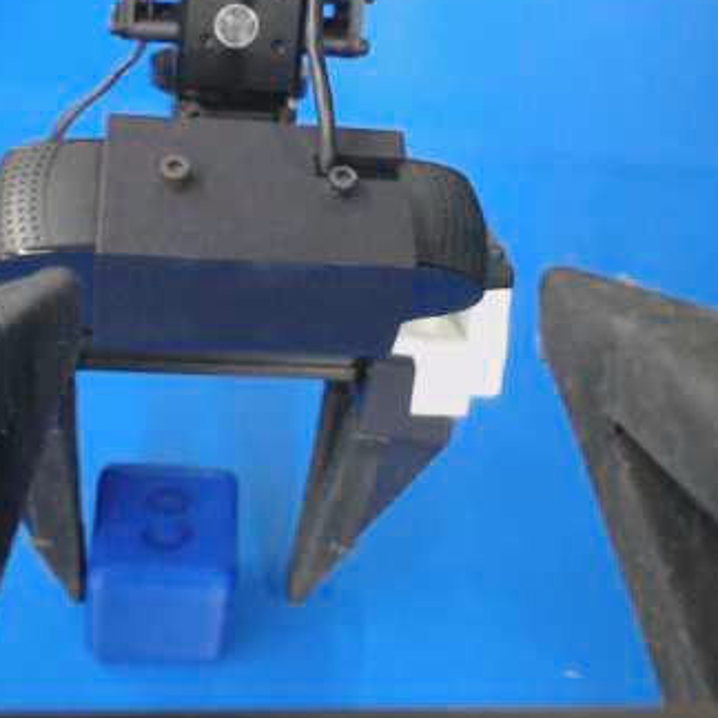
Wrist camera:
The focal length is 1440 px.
> I'm wondering whether the blue block seen at (167, 521) is less wide than 2.5 centimeters. Return a boolean.
false
> What's the real length of the blue block seen at (167, 521), longest dimension in cm? Roughly is fine.
5 centimeters
> Can you tell how far the blue block seen at (167, 521) is from the camera in cm? Roughly is fine.
37 centimeters
